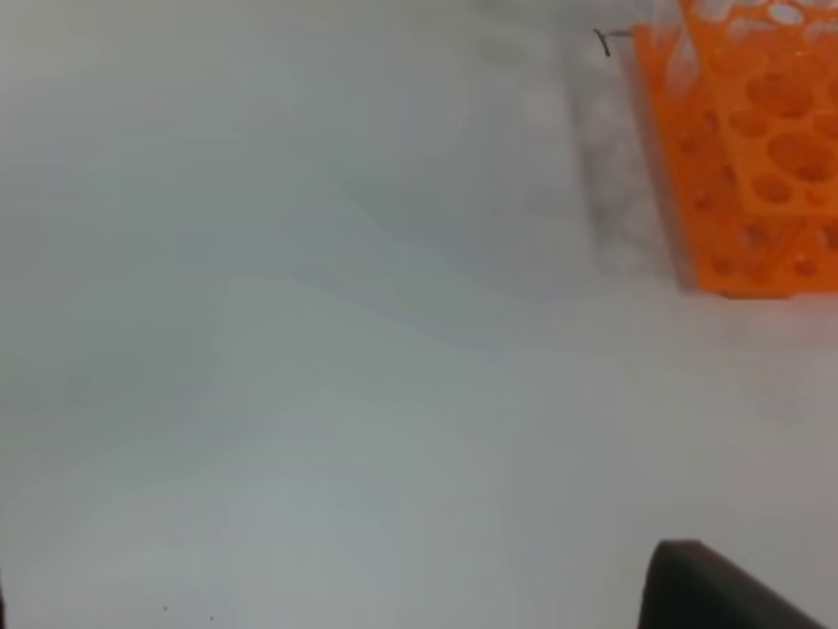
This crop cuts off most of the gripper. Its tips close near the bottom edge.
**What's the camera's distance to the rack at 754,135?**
42.3 centimeters

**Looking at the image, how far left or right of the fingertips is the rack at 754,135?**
18.2 centimeters to the right

